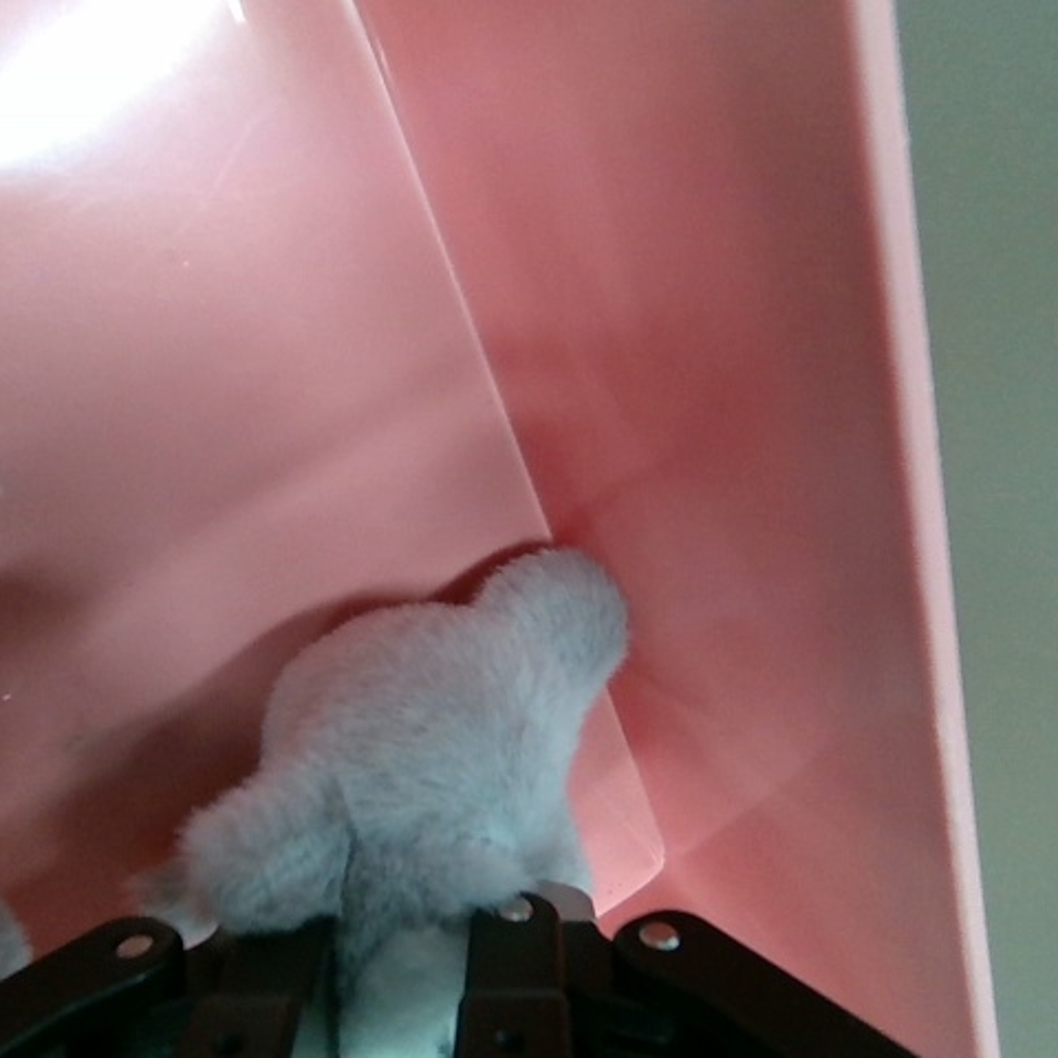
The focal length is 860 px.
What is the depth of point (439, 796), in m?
0.117
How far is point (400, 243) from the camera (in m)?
0.153
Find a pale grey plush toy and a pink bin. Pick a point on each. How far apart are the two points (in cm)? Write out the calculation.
Pale grey plush toy: at (406, 805), depth ≈ 11.5 cm
Pink bin: at (195, 362), depth ≈ 14.7 cm
Gap across the image ≈ 7.7 cm
Depth gap = 14.7 - 11.5 = 3.2 cm
Distance = √(gap across the image² + depth gap²) = √(7.7² + 3.2²) = 8.3 cm
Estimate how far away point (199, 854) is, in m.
0.112
